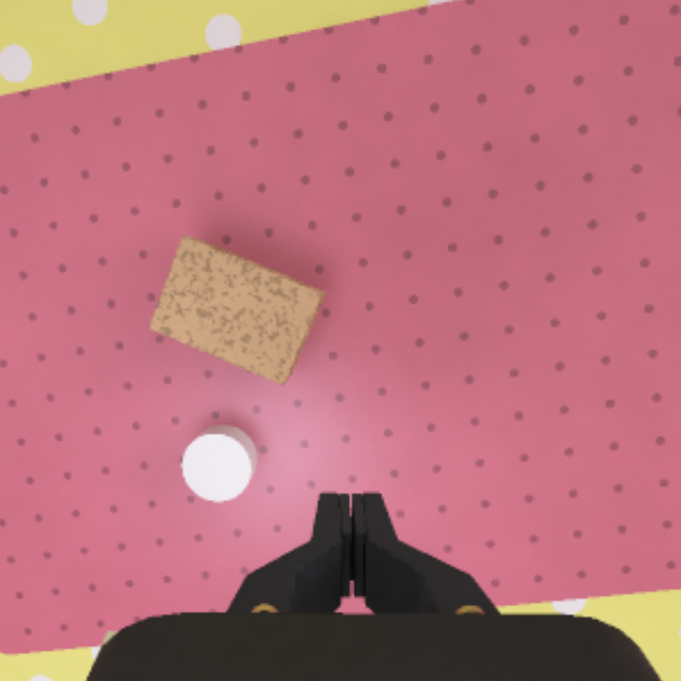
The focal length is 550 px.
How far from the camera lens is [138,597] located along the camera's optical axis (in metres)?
0.281

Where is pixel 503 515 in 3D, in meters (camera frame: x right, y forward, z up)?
(0.079, 0.271, -0.087)

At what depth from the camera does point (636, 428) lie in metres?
0.265

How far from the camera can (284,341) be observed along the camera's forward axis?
23.4 centimetres

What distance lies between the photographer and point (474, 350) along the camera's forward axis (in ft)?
0.863

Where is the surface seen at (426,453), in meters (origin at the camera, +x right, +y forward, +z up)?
(0.040, 0.269, -0.057)

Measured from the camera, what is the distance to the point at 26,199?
0.261 meters

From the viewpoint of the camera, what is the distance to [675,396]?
26.3cm

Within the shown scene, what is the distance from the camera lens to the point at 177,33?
0.833ft

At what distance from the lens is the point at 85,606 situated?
0.283 m

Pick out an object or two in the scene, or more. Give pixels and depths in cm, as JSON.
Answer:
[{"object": "box", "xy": [236, 309], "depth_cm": 23.3}, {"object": "cap", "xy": [220, 462], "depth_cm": 25.5}]
